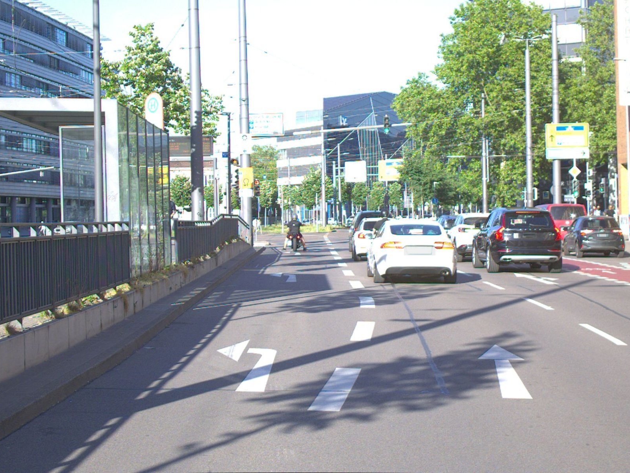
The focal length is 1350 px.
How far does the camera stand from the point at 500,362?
14.3 m

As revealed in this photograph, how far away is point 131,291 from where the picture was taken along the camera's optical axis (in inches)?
715

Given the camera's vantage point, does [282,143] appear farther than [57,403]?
Yes

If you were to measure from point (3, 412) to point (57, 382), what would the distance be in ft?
5.25

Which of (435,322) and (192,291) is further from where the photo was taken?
(192,291)

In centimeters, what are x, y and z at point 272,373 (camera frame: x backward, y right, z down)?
(-1311, -41, 132)

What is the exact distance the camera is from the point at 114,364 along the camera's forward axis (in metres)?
12.9

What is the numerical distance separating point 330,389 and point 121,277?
6.18 meters

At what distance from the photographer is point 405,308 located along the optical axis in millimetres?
22127

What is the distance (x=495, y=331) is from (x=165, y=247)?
7480 millimetres

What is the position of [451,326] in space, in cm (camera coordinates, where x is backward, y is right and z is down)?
(-1901, 191, 125)

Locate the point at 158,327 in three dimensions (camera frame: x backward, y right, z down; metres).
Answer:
(-16.67, -1.94, 1.12)

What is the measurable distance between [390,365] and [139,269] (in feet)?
20.8

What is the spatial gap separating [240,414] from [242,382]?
80.5 inches

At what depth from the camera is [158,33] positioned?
1258 inches

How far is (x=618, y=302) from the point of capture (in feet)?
79.3

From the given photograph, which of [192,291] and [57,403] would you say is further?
[192,291]

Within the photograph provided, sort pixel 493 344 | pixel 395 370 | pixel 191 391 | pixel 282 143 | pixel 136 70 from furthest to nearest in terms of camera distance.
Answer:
pixel 282 143, pixel 136 70, pixel 493 344, pixel 395 370, pixel 191 391

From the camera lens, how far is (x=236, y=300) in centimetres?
2374

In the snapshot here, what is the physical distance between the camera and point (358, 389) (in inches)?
469

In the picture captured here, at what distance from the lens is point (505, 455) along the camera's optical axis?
8879 millimetres

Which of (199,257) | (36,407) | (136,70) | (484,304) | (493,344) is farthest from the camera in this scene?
(136,70)

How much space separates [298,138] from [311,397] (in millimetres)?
49888
